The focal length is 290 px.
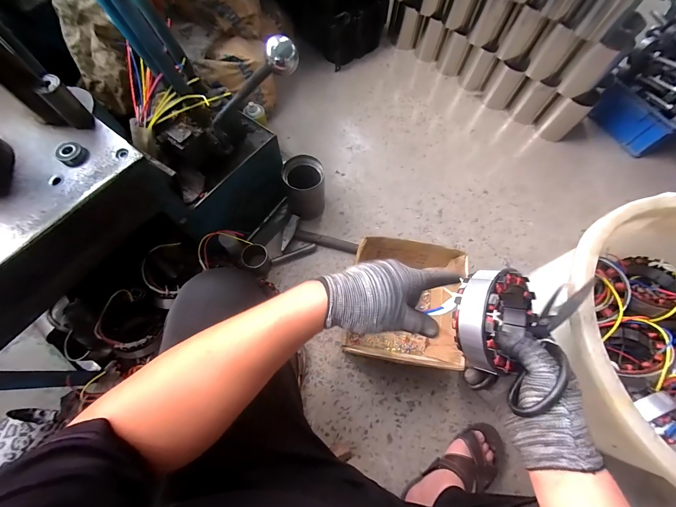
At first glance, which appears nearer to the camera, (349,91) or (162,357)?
(162,357)

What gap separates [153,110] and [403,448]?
957mm

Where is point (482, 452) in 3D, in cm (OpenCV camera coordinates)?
(34.8, 47.8, 69.5)

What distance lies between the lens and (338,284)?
12.14 inches

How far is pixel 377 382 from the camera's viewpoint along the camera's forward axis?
76.6 centimetres

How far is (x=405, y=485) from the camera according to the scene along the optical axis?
685 millimetres

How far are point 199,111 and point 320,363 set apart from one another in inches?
26.26

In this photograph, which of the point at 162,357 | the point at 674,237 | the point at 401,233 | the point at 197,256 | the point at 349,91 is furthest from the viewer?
the point at 349,91

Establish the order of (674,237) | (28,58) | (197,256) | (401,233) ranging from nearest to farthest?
(28,58) → (674,237) → (197,256) → (401,233)

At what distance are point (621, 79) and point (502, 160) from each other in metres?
0.453

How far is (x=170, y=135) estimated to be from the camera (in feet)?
1.969

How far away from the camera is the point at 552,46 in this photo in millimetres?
933

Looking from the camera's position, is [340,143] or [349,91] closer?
[340,143]

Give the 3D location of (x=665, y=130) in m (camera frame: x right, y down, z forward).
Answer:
(1.113, -0.419, 0.984)

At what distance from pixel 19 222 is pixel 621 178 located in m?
1.677

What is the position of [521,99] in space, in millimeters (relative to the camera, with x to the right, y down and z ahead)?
(694, -583, 1092)

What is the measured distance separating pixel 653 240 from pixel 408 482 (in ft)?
2.320

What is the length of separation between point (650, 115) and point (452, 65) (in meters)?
0.718

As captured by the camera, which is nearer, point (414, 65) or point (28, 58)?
point (28, 58)

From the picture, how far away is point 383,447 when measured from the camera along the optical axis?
71.5 cm

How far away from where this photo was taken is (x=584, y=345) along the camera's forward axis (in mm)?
357

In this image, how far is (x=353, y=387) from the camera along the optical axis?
0.758 metres

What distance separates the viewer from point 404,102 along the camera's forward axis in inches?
45.73
